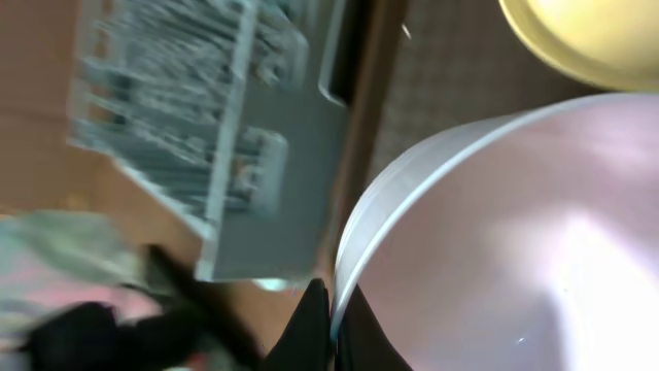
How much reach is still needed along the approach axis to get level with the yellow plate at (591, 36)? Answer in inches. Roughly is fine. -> 4
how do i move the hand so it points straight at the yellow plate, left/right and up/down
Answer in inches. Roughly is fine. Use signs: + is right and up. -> 5, 3
